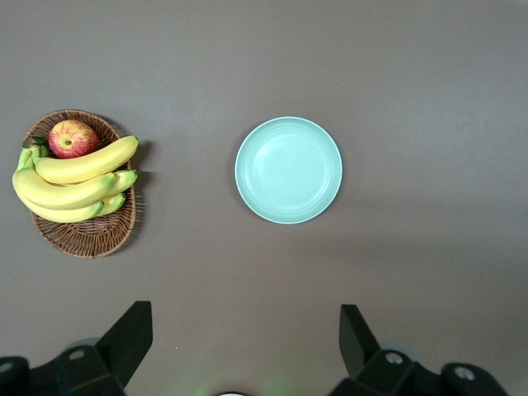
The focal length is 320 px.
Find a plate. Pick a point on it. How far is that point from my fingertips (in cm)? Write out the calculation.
Where the fingertips would meet: pixel (246, 322), depth ≈ 16.4 cm
Plate: pixel (289, 165), depth ≈ 61.0 cm
Ahead = object depth - fingertip depth = 61.0 - 16.4 = 44.6 cm
Right of the fingertips ≈ 5.3 cm
Down from the fingertips ≈ -13.1 cm
Total distance = √(ahead² + right² + down²) = √(44.6² + 5.3² + (-13.1)²) = 46.8 cm
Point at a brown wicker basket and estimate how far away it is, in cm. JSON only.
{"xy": [92, 238], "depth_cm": 62.9}
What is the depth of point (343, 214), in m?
0.627
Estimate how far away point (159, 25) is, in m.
0.574
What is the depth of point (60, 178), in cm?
52.8
